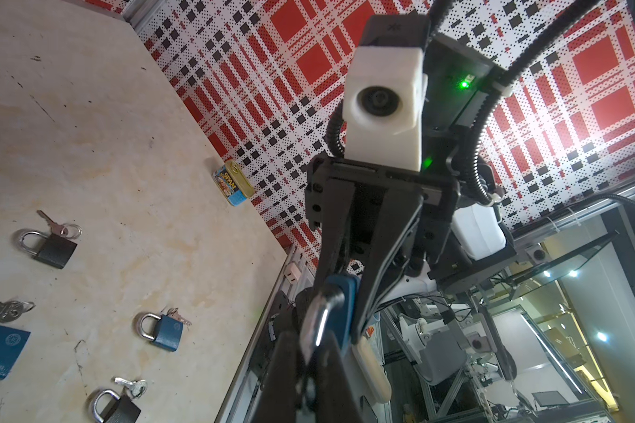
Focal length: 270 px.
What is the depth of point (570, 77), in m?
0.604
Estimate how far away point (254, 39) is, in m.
0.691
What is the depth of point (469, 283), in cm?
42.9
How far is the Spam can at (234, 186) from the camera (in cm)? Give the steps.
Physical span ≈ 9.6 cm
Edges: (222, 166), (244, 201)
Apparent span = √((244 - 222)² + (201 - 166)²) = 41 px
Distance = focal length × physical span / apparent span = 270 × 9.6 / 41 = 63.2 cm
